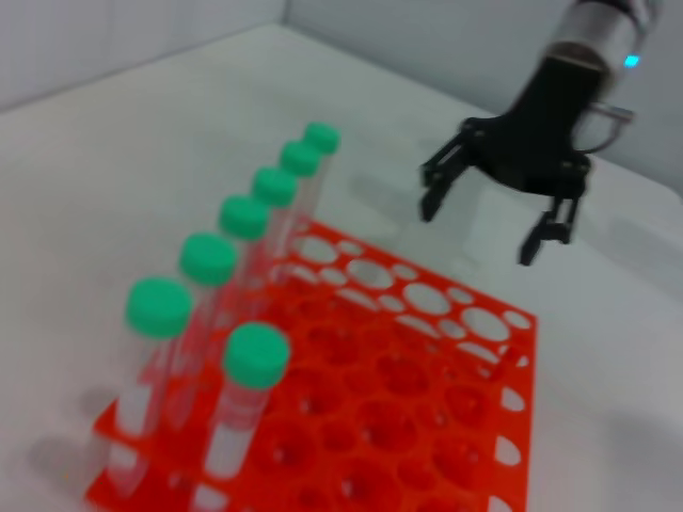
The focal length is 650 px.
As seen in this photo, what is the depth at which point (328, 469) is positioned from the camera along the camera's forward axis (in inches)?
10.27

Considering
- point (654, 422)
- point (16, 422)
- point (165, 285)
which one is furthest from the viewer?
point (654, 422)

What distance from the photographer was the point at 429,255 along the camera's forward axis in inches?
20.76

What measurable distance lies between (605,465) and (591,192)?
0.427 m

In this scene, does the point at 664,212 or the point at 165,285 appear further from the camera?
the point at 664,212

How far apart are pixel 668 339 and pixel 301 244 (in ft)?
1.095

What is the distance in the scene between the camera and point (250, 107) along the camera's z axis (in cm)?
65.1

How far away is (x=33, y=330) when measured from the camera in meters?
0.343

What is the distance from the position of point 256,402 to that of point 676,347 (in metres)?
0.434

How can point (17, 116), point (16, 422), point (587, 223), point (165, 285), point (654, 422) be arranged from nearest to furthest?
point (165, 285) → point (16, 422) → point (654, 422) → point (17, 116) → point (587, 223)

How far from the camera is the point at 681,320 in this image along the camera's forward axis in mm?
569

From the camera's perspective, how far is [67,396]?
1.040 feet

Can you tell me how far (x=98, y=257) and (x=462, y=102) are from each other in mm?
600

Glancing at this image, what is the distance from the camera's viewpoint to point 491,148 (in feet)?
1.501

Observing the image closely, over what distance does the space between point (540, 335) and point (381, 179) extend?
213 mm

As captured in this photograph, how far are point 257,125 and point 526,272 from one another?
0.928 feet

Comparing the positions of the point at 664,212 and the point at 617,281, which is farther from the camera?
the point at 664,212

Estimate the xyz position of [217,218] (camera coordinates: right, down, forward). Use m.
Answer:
(-0.086, -0.030, 0.478)

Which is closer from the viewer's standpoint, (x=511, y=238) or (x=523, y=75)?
(x=511, y=238)

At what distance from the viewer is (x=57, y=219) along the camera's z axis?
421mm

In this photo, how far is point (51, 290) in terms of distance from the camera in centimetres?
37.0

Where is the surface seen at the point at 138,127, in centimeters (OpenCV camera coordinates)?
(-16.5, -11.0, 54.9)

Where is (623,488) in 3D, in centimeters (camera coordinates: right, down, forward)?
(16.9, 13.4, 38.3)
